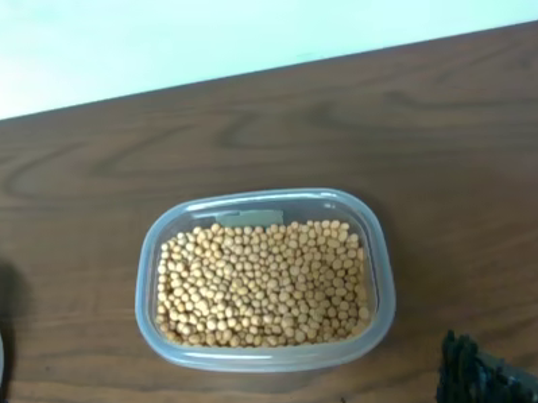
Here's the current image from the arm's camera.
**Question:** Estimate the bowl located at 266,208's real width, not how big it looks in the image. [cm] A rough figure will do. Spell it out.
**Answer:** Sixteen centimetres.

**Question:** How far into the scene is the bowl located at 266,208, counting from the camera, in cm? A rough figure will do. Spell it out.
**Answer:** Thirty-one centimetres.

